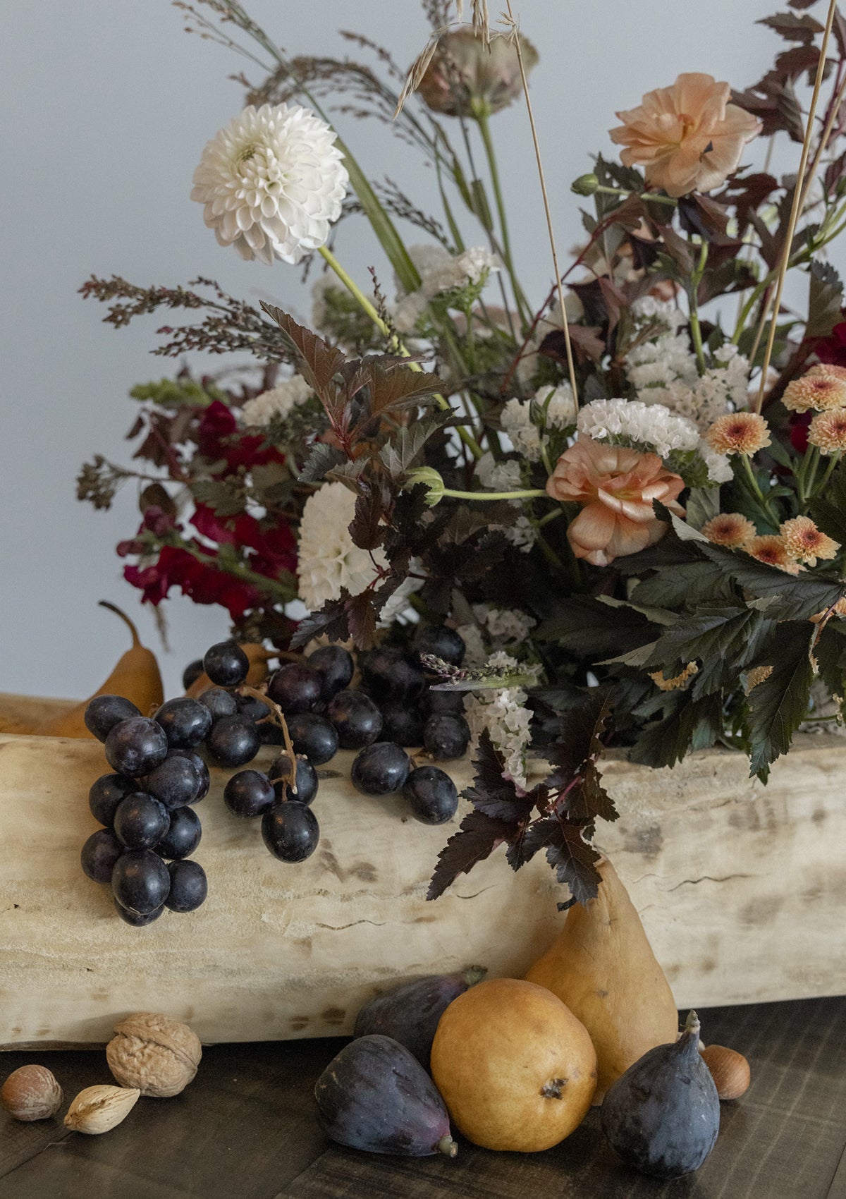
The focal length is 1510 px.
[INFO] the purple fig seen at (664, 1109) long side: 0.06 meters
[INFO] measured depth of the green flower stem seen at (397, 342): 0.71 meters
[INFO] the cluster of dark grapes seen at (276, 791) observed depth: 0.66 meters
